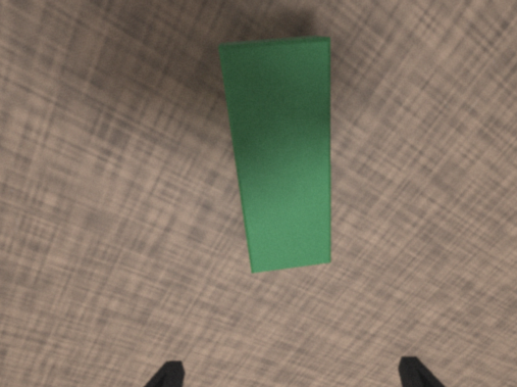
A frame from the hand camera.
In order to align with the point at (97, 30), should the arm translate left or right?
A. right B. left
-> B
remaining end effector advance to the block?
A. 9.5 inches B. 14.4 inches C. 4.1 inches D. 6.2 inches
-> C
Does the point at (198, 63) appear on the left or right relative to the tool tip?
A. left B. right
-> A
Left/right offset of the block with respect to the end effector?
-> 0.1 inches left
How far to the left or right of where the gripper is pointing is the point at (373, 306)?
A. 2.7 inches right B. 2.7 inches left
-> A
